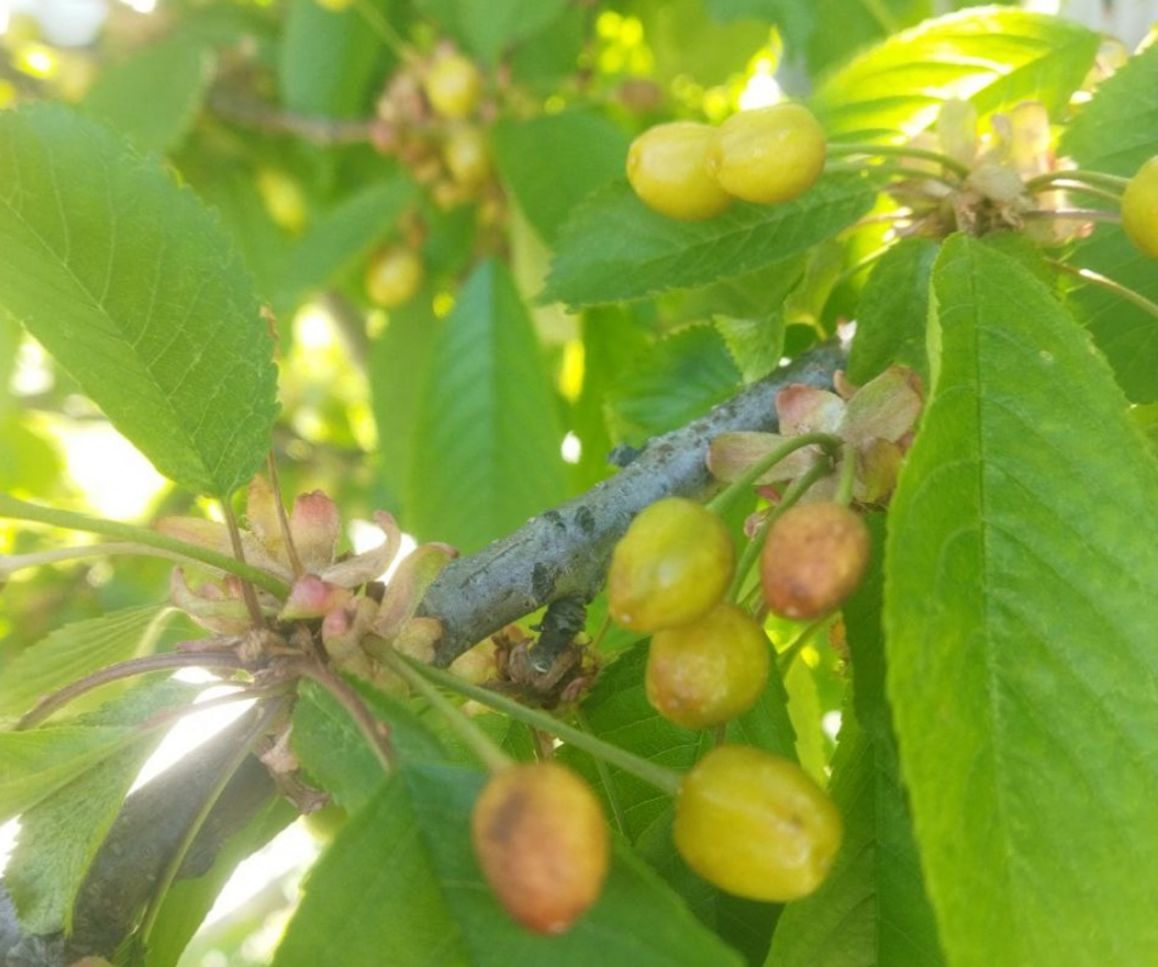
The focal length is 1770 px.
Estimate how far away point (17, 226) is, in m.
0.18
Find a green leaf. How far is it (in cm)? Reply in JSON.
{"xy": [688, 251], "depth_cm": 21.6}
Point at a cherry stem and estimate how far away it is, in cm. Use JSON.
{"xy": [552, 726], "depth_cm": 16.1}
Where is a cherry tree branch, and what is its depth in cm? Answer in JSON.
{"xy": [597, 519], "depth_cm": 20.4}
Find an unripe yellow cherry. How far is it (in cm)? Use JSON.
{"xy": [541, 843], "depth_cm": 13.8}
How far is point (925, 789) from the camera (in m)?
0.14
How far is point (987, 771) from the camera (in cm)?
14.8
